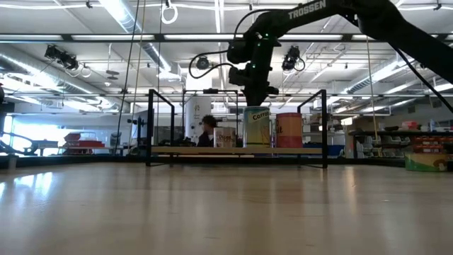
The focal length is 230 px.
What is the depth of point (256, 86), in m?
0.63
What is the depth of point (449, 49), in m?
0.41
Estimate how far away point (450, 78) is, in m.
0.42
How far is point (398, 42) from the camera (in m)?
0.46
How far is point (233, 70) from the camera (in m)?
0.66
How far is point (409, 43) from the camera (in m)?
0.45
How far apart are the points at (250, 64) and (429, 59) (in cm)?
38.2
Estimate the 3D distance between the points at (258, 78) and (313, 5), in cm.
21.7
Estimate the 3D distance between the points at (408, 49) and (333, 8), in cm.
18.6
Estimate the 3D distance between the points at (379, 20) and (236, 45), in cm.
34.7
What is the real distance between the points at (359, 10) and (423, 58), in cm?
15.5
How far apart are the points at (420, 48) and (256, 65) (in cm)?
34.4
